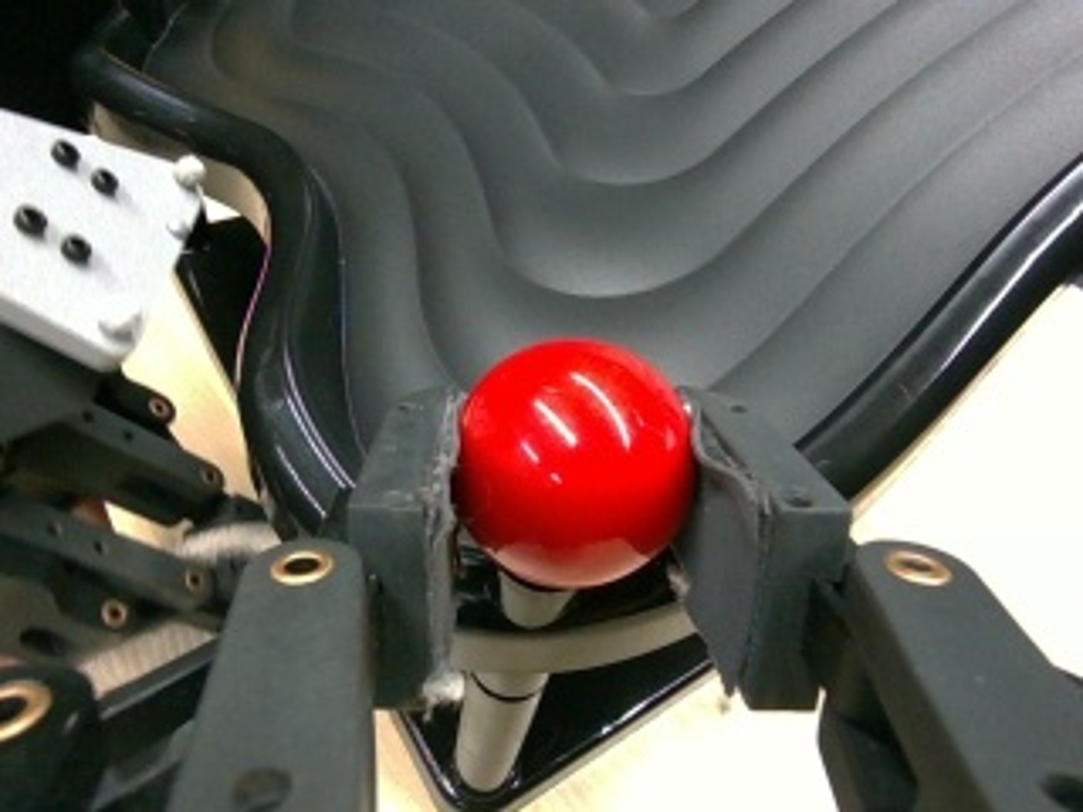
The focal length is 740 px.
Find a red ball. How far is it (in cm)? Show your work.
Location: (573, 465)
Edge pixels: (573, 340), (573, 587)
Size in pixels = 587 - 340 = 247 px
Physical size: about 3.2 cm
Depth = focal length * physical size / size in pixels = 740 * 3.2 / 247 = 9.6 cm
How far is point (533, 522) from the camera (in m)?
0.089
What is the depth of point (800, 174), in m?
0.146
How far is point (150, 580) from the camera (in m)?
0.156
